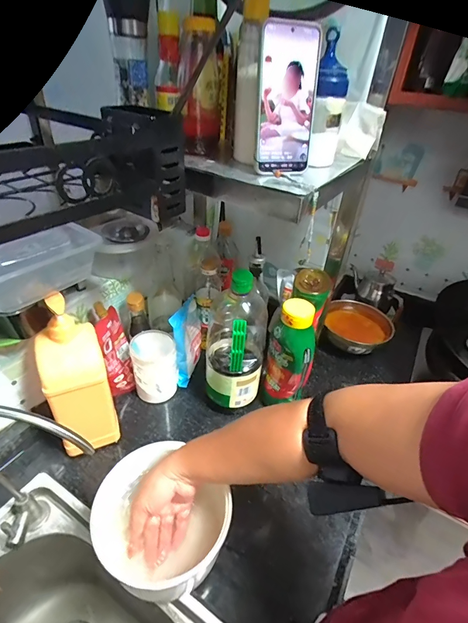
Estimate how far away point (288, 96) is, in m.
0.398
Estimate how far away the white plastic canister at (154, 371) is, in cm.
67.3
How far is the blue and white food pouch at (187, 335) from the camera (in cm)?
72.6
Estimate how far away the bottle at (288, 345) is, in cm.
61.2
